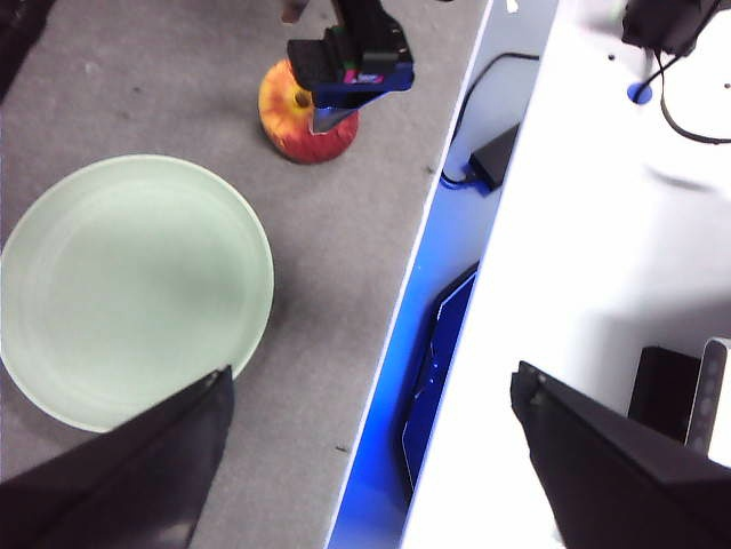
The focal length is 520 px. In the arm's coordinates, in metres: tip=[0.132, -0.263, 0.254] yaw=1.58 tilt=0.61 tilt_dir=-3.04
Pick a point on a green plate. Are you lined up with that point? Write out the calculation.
Green plate: at (138, 271)
Where the gripper would land if lowered vertically: (396, 398)
Gap right in the picture ≈ -0.190 m
Gap up in the picture ≈ 0.093 m
Picture right, in the arm's axes = (cos(yaw), sin(yaw)) = (cos(1.58), sin(1.58)) = (-0.009, 1.000)
Picture up, in the arm's axes = (-sin(yaw), cos(yaw)) = (-1.000, -0.009)
Move = gap right × picture right + gap up × picture up = -0.190 × (-0.009, 1.000) + 0.093 × (-1.000, -0.009) = (-0.091, -0.191) m
Target = tip + move = (0.132, -0.263) + (-0.091, -0.191) = (0.041, -0.454) m
Length of the move = √((-0.091)² + (-0.191)²) = 0.212 m
Lined up (within 0.02 m)? 0.212 ≥ 0.02, so no
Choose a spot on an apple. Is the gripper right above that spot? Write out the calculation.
Apple: at (286, 102)
Where the gripper would land if lowered vertically: (396, 398)
Gap right in the picture ≈ -0.070 m
Gap up in the picture ≈ 0.194 m
Picture right, in the arm's axes = (cos(yaw), sin(yaw)) = (cos(1.58), sin(1.58)) = (-0.009, 1.000)
Picture up, in the arm's axes = (-sin(yaw), cos(yaw)) = (-1.000, -0.009)
Move = gap right × picture right + gap up × picture up = -0.070 × (-0.009, 1.000) + 0.194 × (-1.000, -0.009) = (-0.193, -0.072) m
Target = tip + move = (0.132, -0.263) + (-0.193, -0.072) = (-0.061, -0.335) m
Length of the move = √((-0.193)² + (-0.072)²) = 0.206 m
Lined up (within 0.02 m)? 0.206 ≥ 0.02, so no
